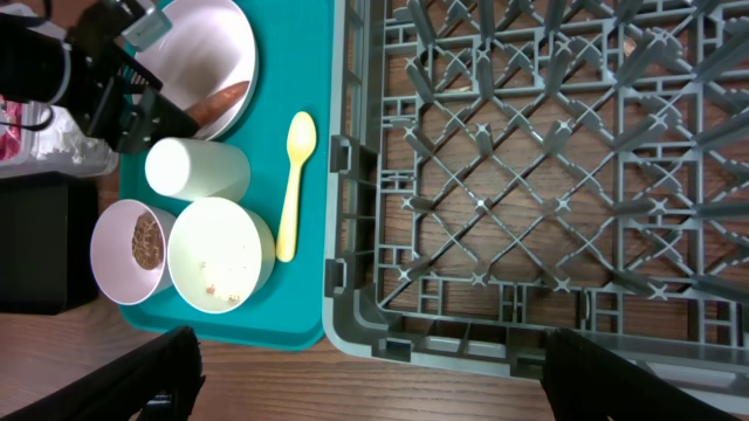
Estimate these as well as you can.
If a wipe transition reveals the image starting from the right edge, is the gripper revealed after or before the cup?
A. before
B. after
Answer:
A. before
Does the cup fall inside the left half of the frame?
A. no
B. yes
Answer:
B. yes
